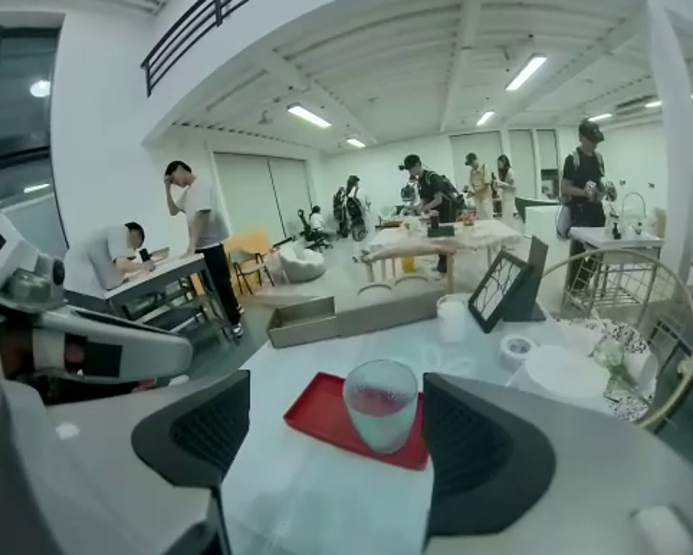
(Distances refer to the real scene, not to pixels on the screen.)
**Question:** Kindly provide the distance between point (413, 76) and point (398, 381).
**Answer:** About 147.6 inches apart.

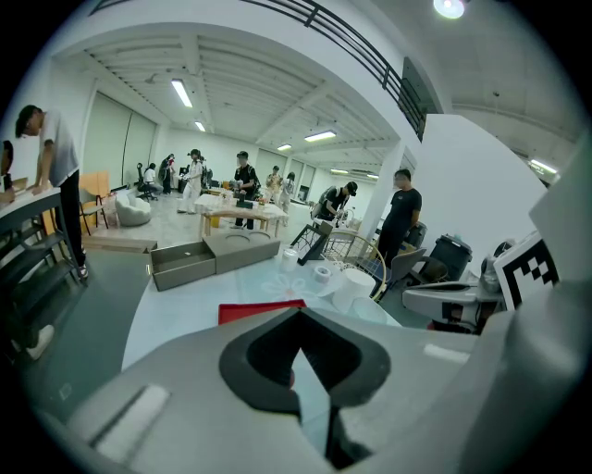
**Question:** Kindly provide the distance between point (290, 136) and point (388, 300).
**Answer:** About 187.4 inches apart.

